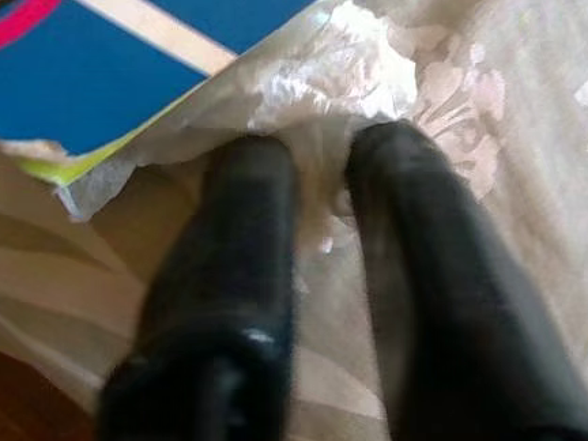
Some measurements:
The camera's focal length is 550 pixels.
I need to know if point (459, 139) is closer than 20 cm to the camera. Yes or no?
Yes.
I need to know if point (472, 108) is closer than 20 cm to the camera. Yes or no?
Yes.
I need to know if point (381, 113) is closer than 7.5 cm to the camera. Yes or no?
No.
